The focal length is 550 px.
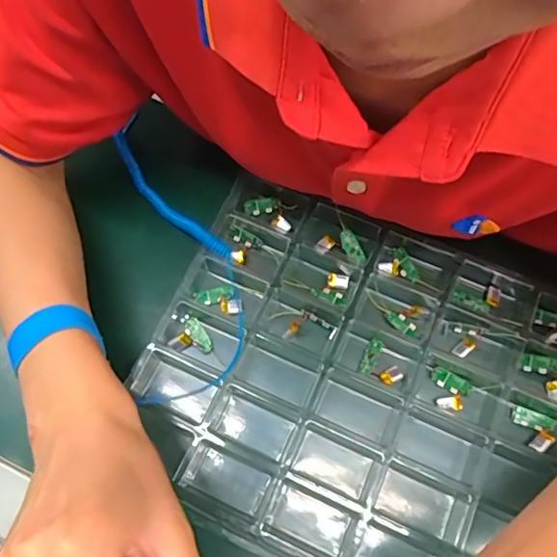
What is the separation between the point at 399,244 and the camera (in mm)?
421

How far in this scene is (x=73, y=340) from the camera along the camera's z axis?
28.9 cm

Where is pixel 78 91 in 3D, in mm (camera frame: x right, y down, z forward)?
(-117, -110, 319)

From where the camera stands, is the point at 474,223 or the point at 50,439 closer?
the point at 50,439

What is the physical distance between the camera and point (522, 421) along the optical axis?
372 mm

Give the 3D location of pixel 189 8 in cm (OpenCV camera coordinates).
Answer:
(-4.4, -13.4, 27.0)

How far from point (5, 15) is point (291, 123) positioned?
0.167 meters

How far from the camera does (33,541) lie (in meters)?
0.207

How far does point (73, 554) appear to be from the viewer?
0.202 meters

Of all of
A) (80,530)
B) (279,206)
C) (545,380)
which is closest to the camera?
(80,530)

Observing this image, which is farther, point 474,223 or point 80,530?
point 474,223

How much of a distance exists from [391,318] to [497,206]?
12.1 cm

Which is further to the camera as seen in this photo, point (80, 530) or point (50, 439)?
point (50, 439)

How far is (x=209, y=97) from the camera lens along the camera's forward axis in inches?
12.33

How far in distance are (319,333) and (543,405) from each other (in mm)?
161

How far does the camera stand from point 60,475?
0.776 feet

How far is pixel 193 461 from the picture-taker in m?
0.353

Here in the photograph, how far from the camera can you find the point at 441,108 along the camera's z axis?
0.248 m

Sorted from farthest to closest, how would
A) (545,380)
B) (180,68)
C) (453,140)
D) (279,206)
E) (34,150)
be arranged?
(279,206) > (545,380) > (34,150) > (180,68) > (453,140)

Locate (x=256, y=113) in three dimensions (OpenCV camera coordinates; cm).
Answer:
(-1.2, -9.3, 30.7)

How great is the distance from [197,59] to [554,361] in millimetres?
304

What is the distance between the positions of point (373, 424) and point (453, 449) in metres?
0.055

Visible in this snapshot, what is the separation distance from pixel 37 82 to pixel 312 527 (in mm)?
316
